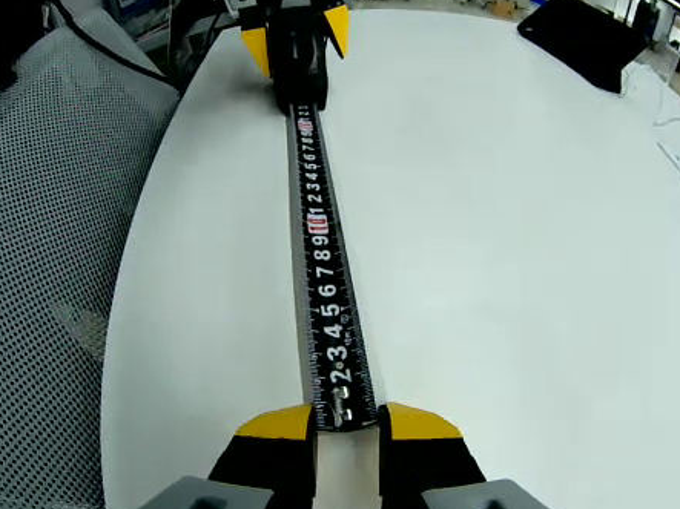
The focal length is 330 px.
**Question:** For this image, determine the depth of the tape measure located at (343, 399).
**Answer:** 11.8cm

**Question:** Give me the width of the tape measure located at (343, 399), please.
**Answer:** 2.5cm

